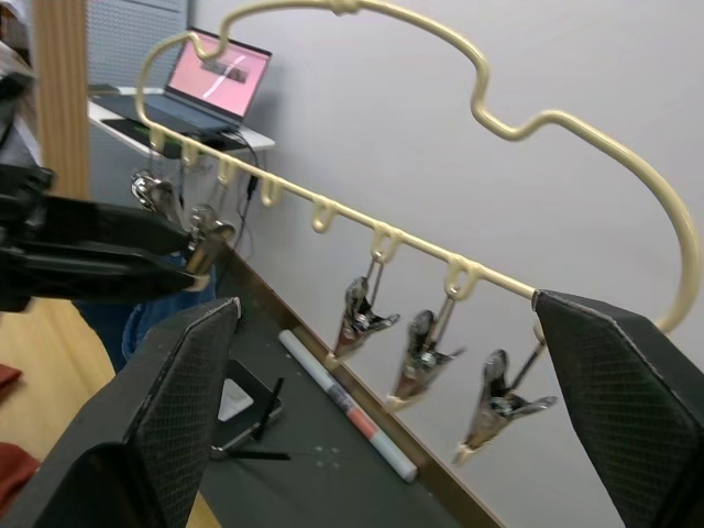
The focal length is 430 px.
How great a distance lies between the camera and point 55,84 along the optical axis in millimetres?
438

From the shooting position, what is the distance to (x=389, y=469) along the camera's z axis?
1.183 meters

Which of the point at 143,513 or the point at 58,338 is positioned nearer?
the point at 143,513

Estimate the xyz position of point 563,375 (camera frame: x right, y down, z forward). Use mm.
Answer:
(45, 25, 92)

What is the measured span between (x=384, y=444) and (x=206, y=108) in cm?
112.0

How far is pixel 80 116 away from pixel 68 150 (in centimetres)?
4.1

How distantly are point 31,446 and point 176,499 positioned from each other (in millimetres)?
348

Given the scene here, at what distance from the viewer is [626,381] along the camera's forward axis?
2.76 inches

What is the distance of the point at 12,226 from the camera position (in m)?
0.170

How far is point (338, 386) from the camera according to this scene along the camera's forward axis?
1.317m

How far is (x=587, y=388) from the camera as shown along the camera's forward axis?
8.1 centimetres

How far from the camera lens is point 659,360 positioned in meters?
0.066

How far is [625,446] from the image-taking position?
70mm

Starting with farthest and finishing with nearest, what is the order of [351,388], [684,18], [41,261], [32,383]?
[351,388] > [684,18] > [32,383] > [41,261]

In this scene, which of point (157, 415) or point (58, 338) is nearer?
point (157, 415)

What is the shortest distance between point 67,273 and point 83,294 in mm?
11

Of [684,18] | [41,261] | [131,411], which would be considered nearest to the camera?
[131,411]

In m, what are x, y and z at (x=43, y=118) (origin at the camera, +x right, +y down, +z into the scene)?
(-0.329, -0.152, 0.451)

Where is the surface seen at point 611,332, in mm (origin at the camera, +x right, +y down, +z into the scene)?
(45, 13, 75)

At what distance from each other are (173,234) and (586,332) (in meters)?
0.197

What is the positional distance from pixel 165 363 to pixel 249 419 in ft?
3.722

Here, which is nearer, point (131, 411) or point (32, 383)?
point (131, 411)

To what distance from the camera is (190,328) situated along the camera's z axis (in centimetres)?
7.9
